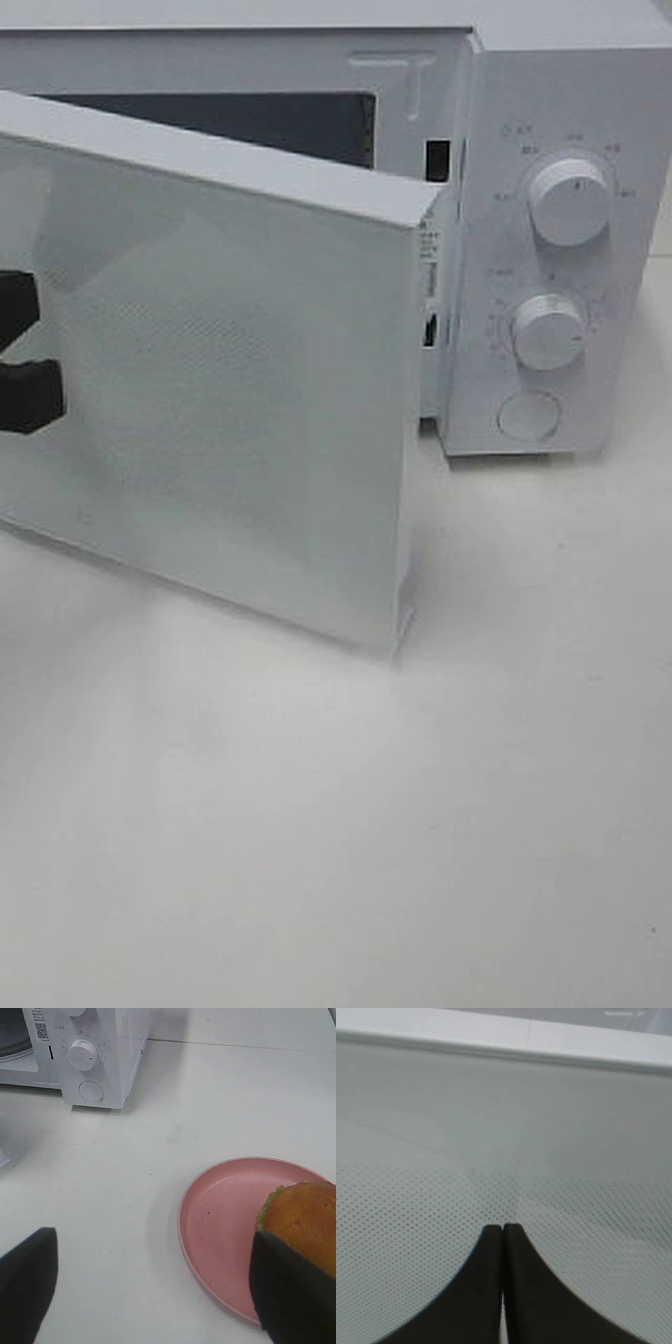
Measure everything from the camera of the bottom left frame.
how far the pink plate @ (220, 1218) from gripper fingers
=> I'd put it at 287 mm.
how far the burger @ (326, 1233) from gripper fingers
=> I'd put it at 211 mm.
